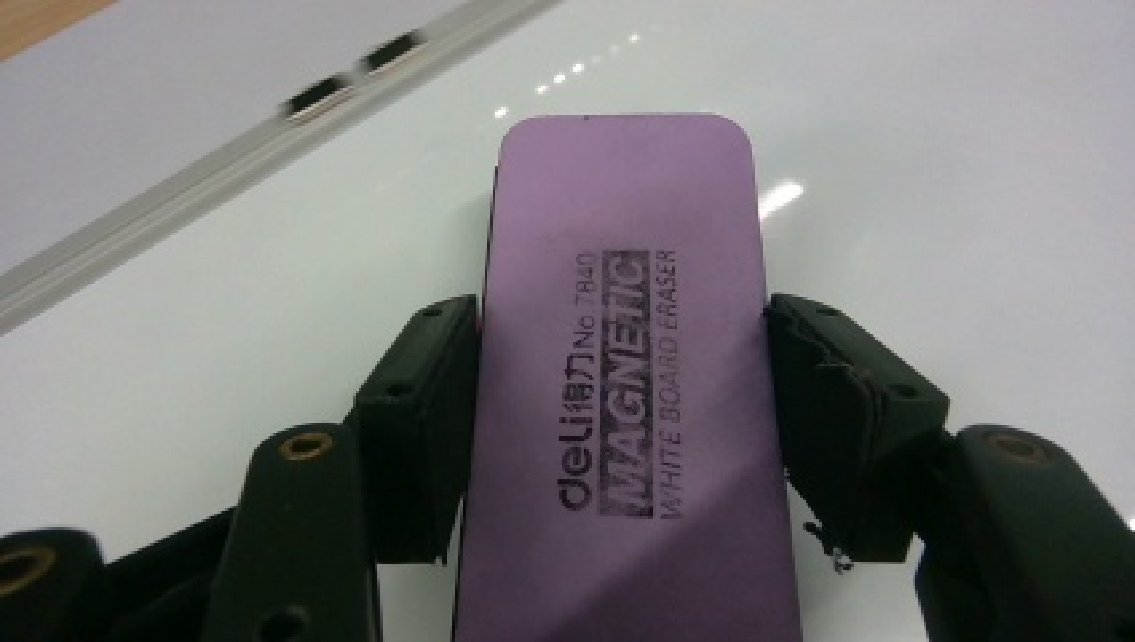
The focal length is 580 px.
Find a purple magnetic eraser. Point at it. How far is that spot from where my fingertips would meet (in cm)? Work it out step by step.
Where the fingertips would meet: pixel (617, 359), depth ≈ 11.4 cm
Purple magnetic eraser: pixel (627, 541), depth ≈ 7.9 cm
Ahead = object depth - fingertip depth = 7.9 - 11.4 = -3.5 cm
Right of the fingertips ≈ -0.1 cm
Down from the fingertips ≈ 2.3 cm
Total distance = √(ahead² + right² + down²) = √((-3.5)² + (-0.1)² + 2.3²) = 4.2 cm
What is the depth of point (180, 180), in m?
0.165
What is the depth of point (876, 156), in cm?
14.3
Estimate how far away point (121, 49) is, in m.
0.201
